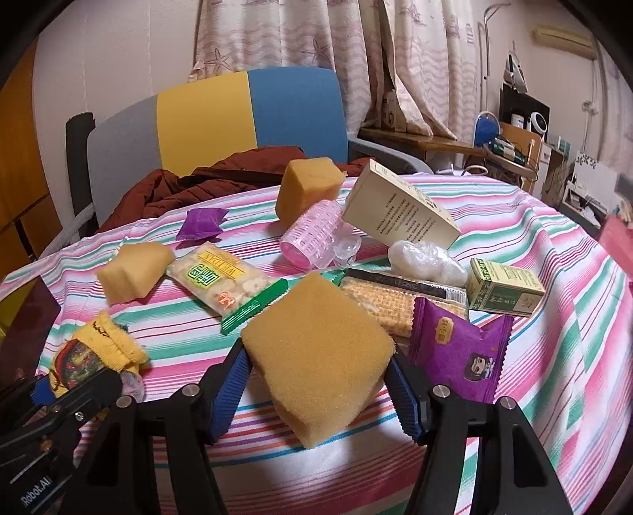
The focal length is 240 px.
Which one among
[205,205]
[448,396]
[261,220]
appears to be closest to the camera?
[448,396]

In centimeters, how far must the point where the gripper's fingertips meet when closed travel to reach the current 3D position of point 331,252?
9.0

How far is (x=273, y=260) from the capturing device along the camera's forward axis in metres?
0.23

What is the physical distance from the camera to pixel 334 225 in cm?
20.5

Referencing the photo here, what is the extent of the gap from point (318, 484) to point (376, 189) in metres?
0.19

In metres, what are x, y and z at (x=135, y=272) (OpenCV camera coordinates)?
(-0.152, -0.004, 0.166)

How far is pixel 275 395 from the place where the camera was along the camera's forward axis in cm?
8.3

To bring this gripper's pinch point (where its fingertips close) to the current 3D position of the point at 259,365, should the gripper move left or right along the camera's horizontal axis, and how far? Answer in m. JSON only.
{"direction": "left", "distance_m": 0.024}

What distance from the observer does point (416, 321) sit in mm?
122

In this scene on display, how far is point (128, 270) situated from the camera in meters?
0.16

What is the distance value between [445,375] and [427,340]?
0.82 inches

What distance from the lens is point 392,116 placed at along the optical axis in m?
0.97

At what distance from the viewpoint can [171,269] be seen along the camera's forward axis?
19.4cm

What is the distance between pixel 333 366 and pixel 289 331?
2.6cm

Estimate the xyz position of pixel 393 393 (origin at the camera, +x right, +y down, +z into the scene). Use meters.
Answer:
(0.032, 0.048, 0.088)

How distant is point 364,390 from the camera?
88 mm

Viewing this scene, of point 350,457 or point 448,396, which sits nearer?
point 448,396

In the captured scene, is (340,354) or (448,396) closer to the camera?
(448,396)

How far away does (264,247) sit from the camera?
0.24 meters

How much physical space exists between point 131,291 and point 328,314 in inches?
7.08

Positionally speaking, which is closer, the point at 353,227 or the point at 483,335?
the point at 483,335

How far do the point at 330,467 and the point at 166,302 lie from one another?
0.580 feet

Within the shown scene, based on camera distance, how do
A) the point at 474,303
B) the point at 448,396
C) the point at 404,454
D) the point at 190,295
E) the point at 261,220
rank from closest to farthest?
the point at 448,396 < the point at 404,454 < the point at 474,303 < the point at 190,295 < the point at 261,220

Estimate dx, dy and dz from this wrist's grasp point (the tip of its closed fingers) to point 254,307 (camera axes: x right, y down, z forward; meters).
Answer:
(-0.044, -0.015, 0.039)

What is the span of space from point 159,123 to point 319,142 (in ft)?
2.10

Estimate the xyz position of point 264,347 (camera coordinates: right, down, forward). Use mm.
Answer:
(-22, 30, 100)

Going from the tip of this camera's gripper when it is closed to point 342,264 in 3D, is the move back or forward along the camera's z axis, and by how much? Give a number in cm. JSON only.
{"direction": "forward", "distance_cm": 7.2}
